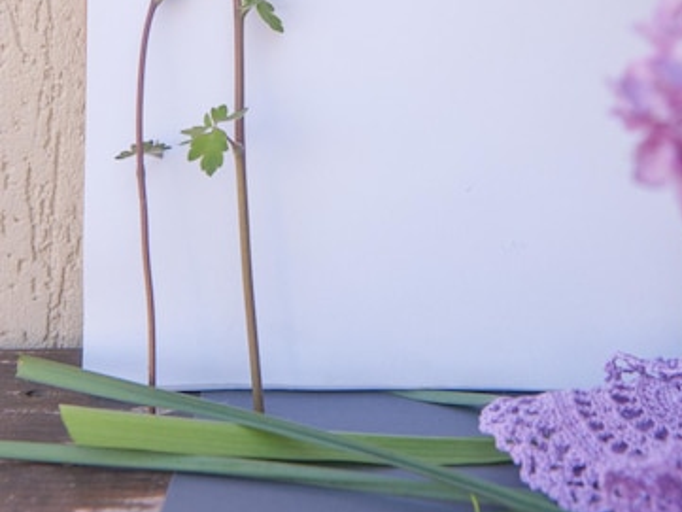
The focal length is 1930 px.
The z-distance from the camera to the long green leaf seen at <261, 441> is 62 cm.
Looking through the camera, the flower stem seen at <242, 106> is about 68 cm away.
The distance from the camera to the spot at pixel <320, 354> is 69 cm.
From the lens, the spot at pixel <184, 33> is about 69 cm away.
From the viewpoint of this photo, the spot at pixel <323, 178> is 69 cm away.
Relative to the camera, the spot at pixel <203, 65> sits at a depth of 69 cm.
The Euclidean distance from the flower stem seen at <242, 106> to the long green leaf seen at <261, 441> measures 12 cm.
